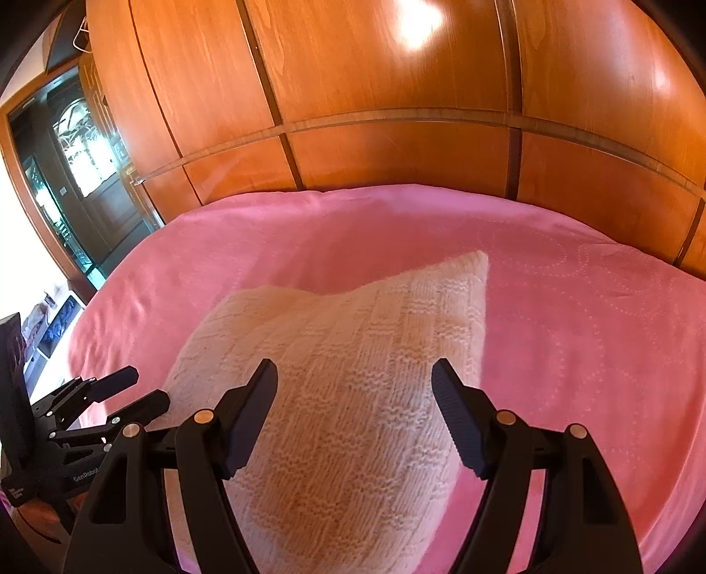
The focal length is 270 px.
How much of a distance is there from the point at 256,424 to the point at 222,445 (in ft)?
0.071

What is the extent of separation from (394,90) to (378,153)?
0.377 ft

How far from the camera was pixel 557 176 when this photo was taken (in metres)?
0.292

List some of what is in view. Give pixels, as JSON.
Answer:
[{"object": "garment", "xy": [375, 318]}, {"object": "dark glazed door", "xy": [75, 177]}]

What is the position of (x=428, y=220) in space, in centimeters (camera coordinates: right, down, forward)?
(10.7, -10.4, 35.9)

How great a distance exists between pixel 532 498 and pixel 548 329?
0.152 metres

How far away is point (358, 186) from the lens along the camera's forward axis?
1.542ft

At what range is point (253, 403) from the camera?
86 millimetres

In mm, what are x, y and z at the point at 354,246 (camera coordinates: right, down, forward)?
(3, -64, 350)

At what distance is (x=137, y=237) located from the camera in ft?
8.087

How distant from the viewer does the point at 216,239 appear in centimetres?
45.0

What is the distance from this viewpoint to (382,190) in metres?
0.411

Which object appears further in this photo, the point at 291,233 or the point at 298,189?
the point at 298,189

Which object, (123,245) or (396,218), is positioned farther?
(123,245)

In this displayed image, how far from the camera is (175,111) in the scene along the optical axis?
447mm

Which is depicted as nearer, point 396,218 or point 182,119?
point 396,218

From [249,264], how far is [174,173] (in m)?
0.546

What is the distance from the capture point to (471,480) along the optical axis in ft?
0.436
